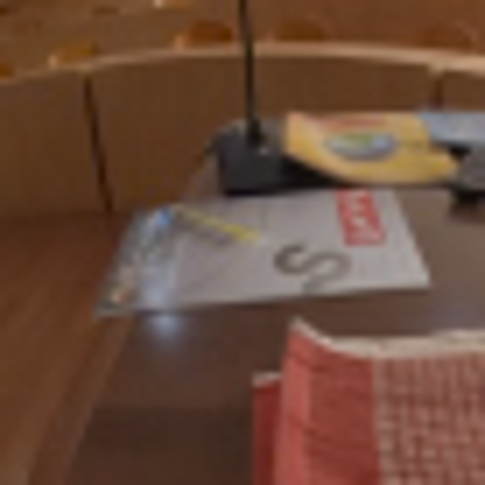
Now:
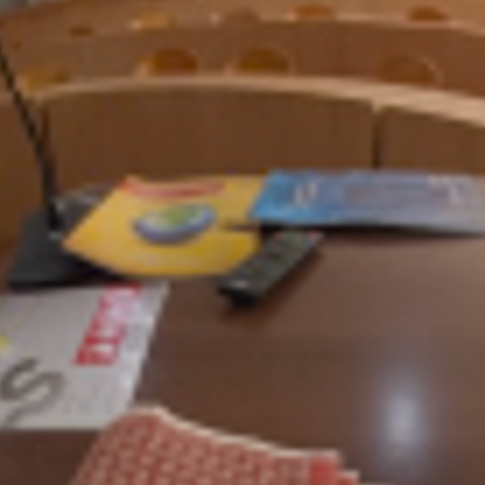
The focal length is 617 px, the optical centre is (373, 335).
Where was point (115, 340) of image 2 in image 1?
[374, 226]
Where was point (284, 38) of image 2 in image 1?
[317, 10]
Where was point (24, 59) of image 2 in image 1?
[49, 39]
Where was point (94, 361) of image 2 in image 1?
[365, 242]
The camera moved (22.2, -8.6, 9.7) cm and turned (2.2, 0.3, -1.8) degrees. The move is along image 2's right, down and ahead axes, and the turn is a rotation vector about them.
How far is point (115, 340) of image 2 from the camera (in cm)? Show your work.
In image 1: (374, 226)
Lens distortion: too large to triangulate
Depth ≈ 49.6 cm
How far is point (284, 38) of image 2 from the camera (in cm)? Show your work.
In image 1: (317, 10)
Lens distortion: too large to triangulate
Depth ≈ 330.5 cm
